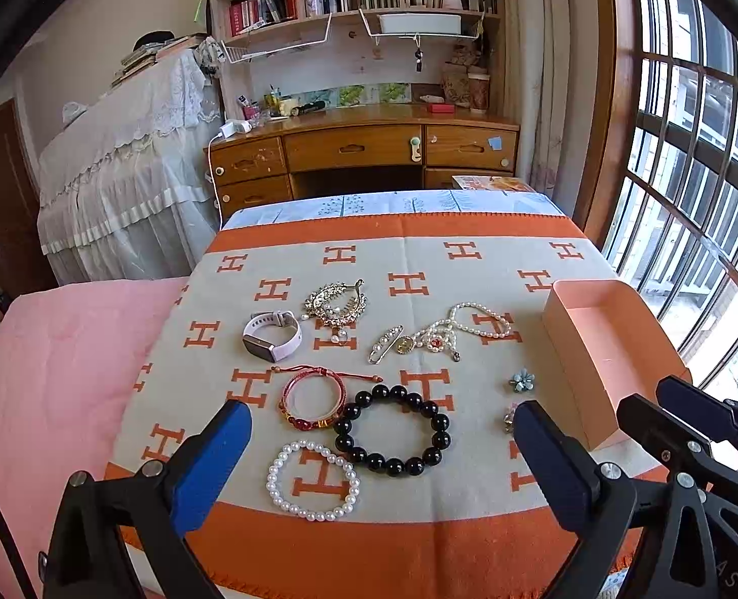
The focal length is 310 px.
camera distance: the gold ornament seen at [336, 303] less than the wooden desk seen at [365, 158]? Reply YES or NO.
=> YES
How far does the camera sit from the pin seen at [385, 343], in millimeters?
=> The pin seen at [385, 343] sits 314 mm from the camera.
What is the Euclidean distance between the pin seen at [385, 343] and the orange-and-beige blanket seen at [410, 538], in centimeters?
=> From the pin seen at [385, 343] to the orange-and-beige blanket seen at [410, 538] it is 18.9 cm.
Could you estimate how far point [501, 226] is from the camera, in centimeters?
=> Measured from the camera, point [501, 226] is 46.9 cm away.
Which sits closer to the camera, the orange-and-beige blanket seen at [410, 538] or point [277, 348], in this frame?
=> Weighing the orange-and-beige blanket seen at [410, 538] against point [277, 348] for camera distance, the nearer is the orange-and-beige blanket seen at [410, 538].
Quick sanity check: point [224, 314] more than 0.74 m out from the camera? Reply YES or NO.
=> NO
